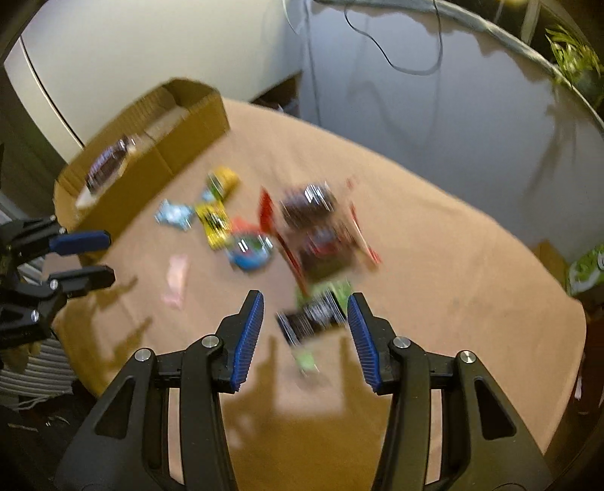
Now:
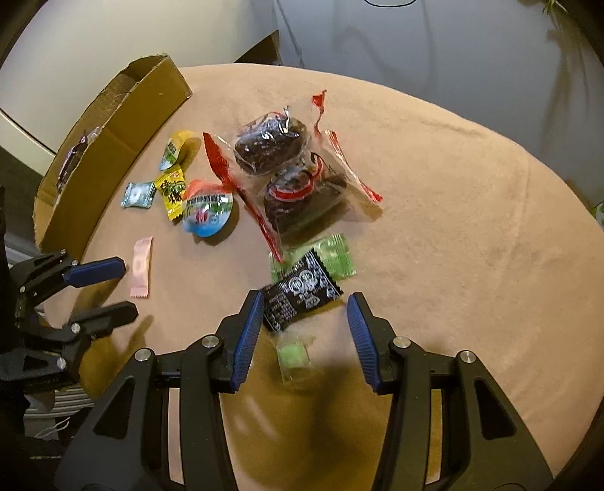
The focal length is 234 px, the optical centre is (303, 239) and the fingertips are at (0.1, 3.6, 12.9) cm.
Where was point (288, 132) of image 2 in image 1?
[324, 202]
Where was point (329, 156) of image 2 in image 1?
[348, 223]
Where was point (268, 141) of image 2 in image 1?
[309, 205]
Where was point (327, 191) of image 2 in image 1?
[344, 248]
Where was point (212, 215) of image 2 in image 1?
[253, 252]
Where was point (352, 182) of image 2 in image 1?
[361, 244]
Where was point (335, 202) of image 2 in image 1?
[347, 257]
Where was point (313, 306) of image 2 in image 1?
[327, 329]
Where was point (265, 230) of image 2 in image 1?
[297, 271]
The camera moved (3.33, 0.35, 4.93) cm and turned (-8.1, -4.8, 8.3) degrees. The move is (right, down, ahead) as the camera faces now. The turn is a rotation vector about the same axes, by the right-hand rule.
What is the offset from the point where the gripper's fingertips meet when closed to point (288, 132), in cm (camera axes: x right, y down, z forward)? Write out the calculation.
In image 1: (324, 202)
Lens distortion: small
Corrected for the turn = (324, 202) rotated by (8.1, 4.8, -8.3) degrees = (337, 162)
Shift in x = 337 - 288 = 49 px
Pixels from centre = 337 - 303 = 34 px
Depth = (focal length · move right - pixels from centre · move ahead) / shift = (234 · 3.33 - 34 · 4.93) / 49 = (779.22 - 167.62) / 49 = 611.6 / 49 = 12.5 cm
Right of the camera ≈ -0.9 cm
Down from the camera ≈ -6.2 cm
From the fingertips = (right, down, depth) - fingertips = (-0.9, -6.2, 12.5) - (0.1, 3.6, 12.9) = (-1.0, -9.8, -0.4) cm
Is that point where the fingertips would close? no
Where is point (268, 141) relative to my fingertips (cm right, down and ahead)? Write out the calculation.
In image 1: (309, 205)
Lens distortion: small
Corrected for the turn = (309, 205) rotated by (8.1, 4.8, -8.3) degrees = (322, 168)
Shift in x = 322 - 268 = 54 px
Pixels from centre = 322 - 303 = 19 px
Depth = (focal length · move right - pixels from centre · move ahead) / shift = (234 · 3.33 - 19 · 4.93) / 54 = (779.22 - 93.67) / 54 = 685.55 / 54 = 12.7 cm
Right of the camera ≈ -2.0 cm
Down from the camera ≈ -5.7 cm
From the fingertips = (right, down, depth) - fingertips = (-2.0, -5.7, 12.7) - (0.1, 3.6, 12.9) = (-2.1, -9.3, -0.2) cm
Is that point where the fingertips would close? no
